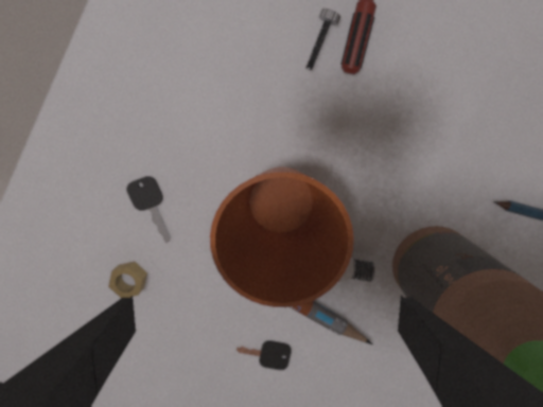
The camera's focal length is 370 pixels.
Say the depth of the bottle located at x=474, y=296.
0.203 meters
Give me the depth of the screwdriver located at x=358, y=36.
0.251 meters
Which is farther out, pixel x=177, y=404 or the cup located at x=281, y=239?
pixel x=177, y=404
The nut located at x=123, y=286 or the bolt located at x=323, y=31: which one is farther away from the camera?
the nut
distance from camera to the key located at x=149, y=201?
0.295 meters
